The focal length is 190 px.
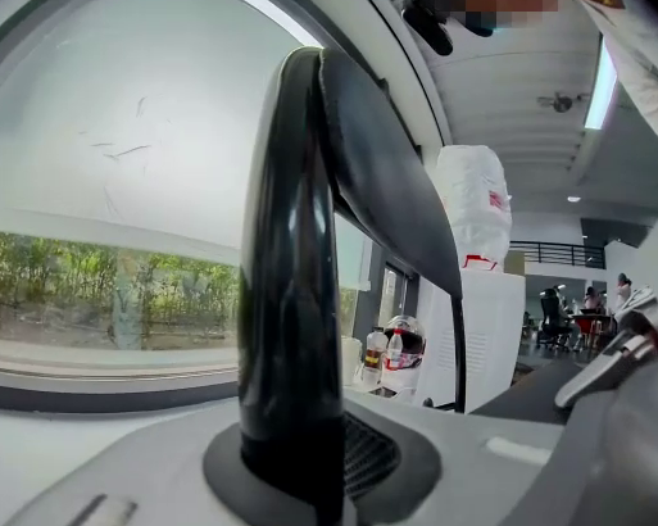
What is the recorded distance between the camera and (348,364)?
65.1 cm

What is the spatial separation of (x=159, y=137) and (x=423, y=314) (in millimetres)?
1984

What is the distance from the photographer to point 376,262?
1.04 metres

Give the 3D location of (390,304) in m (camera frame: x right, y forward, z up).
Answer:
(0.524, 1.574, -0.345)

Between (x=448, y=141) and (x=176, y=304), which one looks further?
(x=448, y=141)

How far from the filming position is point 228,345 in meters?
0.49

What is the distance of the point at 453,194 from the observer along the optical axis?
0.59 metres

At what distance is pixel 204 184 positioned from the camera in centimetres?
44.5

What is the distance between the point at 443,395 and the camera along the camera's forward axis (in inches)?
17.59

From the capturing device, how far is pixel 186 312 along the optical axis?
1.344 feet

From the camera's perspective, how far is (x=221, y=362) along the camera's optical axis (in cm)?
46.3

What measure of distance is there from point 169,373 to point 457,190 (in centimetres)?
99.7

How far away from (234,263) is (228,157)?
0.32m

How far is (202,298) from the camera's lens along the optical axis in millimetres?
447

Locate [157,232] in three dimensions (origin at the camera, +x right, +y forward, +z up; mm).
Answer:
(-397, 355, 83)

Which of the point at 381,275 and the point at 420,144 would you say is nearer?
the point at 381,275

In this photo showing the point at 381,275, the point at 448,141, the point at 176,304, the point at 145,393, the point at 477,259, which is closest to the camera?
the point at 145,393

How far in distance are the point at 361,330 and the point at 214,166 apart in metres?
0.97

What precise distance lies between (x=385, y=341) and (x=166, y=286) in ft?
2.52

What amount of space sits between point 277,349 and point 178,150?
58.3cm

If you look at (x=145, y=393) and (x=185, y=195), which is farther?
(x=185, y=195)

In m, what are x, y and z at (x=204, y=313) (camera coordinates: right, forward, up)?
(-0.337, 0.449, -0.132)

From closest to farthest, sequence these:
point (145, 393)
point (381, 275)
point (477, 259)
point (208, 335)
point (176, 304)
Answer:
point (145, 393) < point (176, 304) < point (208, 335) < point (477, 259) < point (381, 275)
